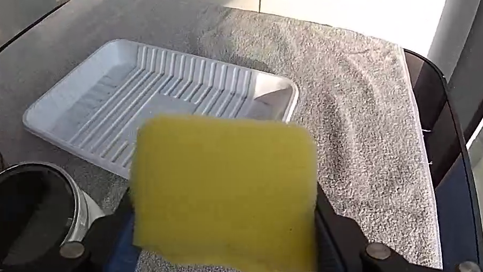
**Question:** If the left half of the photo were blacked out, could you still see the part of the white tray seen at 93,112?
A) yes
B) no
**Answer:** B

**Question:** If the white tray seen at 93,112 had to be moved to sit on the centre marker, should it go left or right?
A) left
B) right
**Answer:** B

